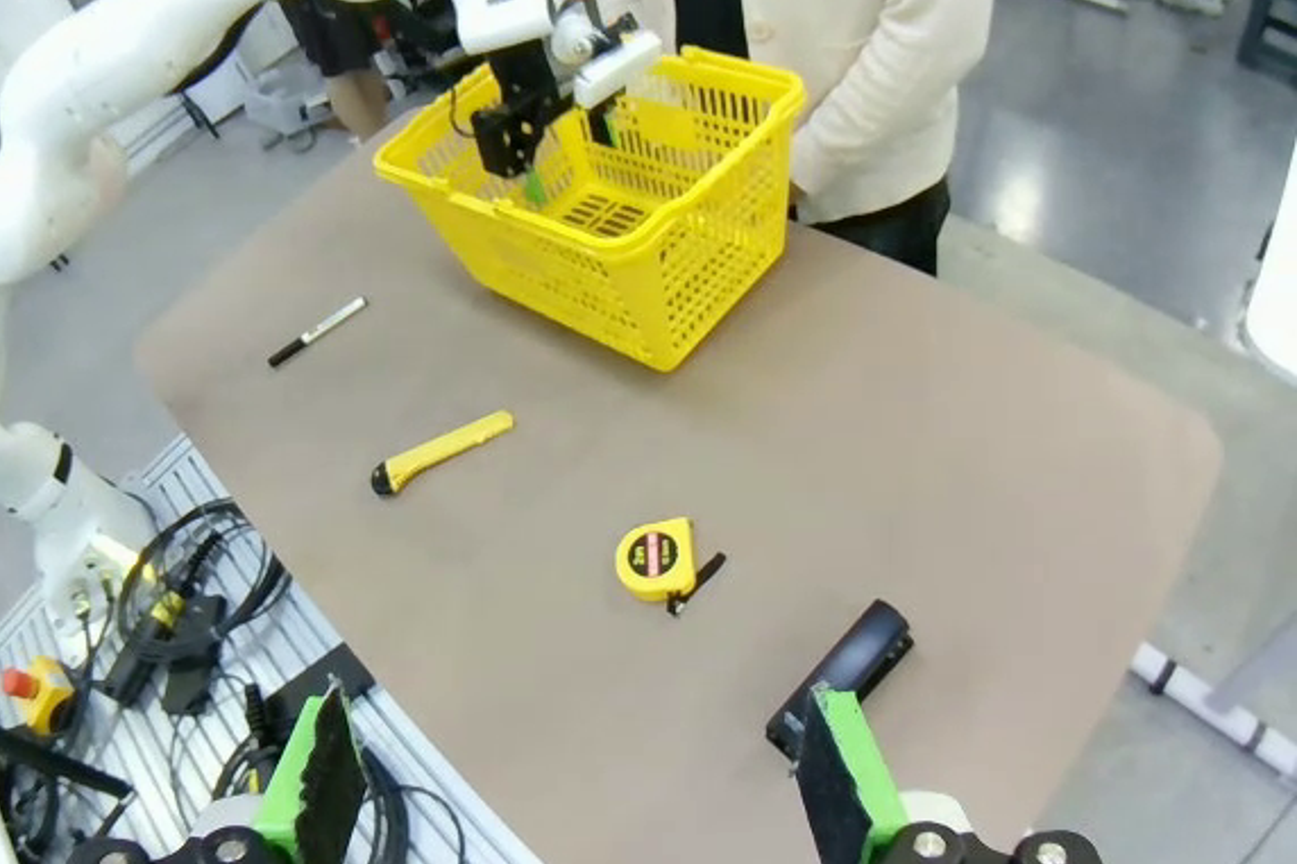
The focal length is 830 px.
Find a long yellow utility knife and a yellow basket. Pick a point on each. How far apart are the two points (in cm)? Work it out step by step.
Long yellow utility knife: at (397, 470), depth ≈ 74.7 cm
Yellow basket: at (640, 239), depth ≈ 56.7 cm
Gap across the image ≈ 26.6 cm
Depth gap = 74.7 - 56.7 = 18.0 cm
Distance = sqrt(gap across the image^2 + depth gap^2) = sqrt(26.6^2 + 18.0^2) = 32.1 cm
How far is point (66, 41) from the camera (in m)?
0.51
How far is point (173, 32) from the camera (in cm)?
52.2
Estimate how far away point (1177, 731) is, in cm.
114.1
